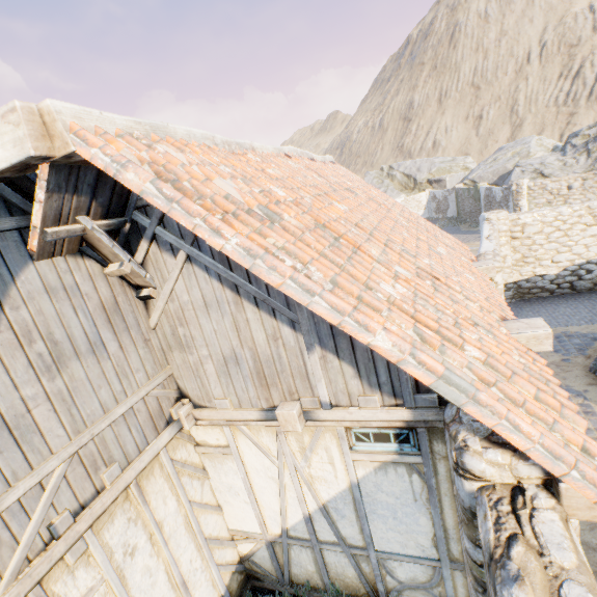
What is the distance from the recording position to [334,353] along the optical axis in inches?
119

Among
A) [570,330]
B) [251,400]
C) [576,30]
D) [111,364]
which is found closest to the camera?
[111,364]

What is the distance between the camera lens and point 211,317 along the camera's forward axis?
3.39 meters

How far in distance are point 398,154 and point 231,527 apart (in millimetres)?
70714

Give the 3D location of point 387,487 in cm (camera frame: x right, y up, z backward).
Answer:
(95, -201, -351)

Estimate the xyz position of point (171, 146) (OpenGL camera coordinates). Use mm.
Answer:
(-1079, 1293, -2850)

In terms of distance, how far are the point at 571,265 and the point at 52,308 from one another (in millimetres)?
13902

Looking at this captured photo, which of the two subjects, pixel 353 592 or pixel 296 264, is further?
pixel 353 592

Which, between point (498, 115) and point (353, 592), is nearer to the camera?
point (353, 592)

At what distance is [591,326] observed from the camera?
29.7ft

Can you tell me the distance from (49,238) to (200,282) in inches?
48.4

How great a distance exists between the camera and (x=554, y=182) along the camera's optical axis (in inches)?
733

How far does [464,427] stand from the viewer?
7.94ft

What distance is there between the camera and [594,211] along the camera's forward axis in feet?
33.9

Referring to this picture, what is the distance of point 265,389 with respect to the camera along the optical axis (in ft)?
11.4

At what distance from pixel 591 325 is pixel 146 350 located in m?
11.2

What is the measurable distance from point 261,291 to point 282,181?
161 centimetres

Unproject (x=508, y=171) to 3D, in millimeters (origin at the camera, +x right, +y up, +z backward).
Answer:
(18050, 10907, -28423)

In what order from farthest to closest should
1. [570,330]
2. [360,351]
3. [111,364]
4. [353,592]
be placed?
[570,330]
[353,592]
[111,364]
[360,351]

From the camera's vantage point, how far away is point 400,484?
3445mm

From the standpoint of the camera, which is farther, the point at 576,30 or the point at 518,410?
the point at 576,30

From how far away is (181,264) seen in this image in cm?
325

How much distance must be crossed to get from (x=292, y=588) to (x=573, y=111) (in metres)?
60.6
